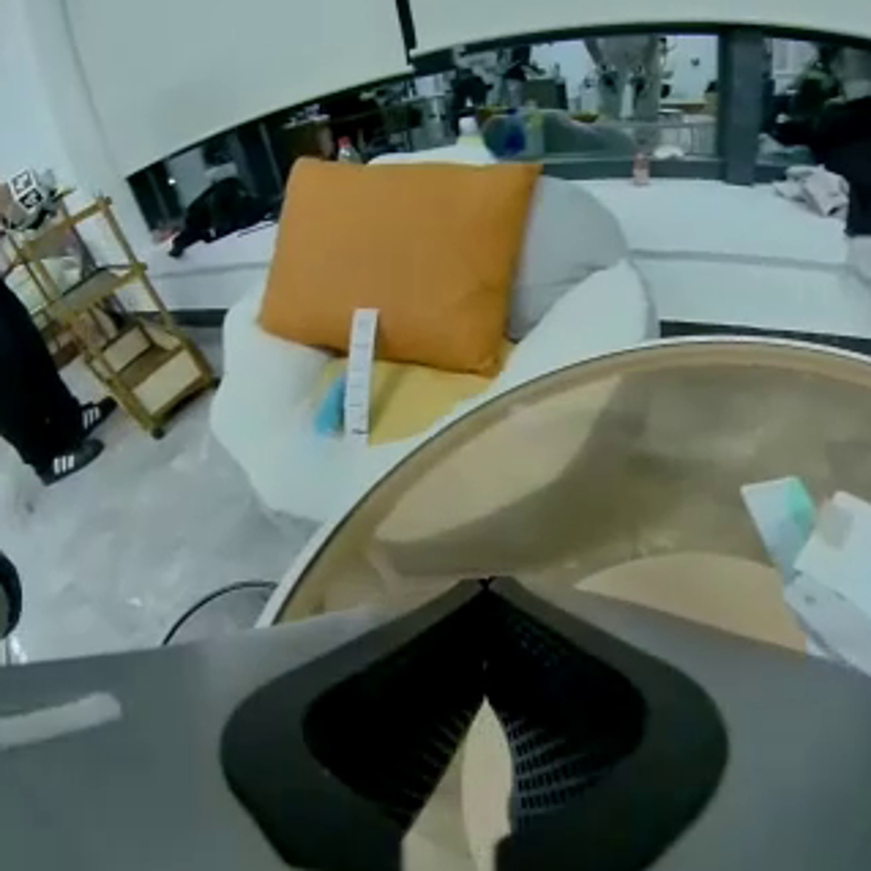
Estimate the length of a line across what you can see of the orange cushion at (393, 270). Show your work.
Real size ≈ 33.8 cm
Edges: (377, 353), (414, 165)
Size in pixels = √((414 - 377)² + (353 - 165)²) = 192 px
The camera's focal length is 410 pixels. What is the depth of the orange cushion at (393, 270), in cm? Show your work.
Depth = focal length · real size / size in pixels = 410 · 33.8 / 192 = 72.2 cm
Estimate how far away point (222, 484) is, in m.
0.879
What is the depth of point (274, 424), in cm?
69.5
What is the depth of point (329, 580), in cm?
23.1
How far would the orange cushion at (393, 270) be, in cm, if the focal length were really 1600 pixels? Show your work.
Depth = focal length · real size / size in pixels = 1600 · 33.8 / 192 = 281.7 cm
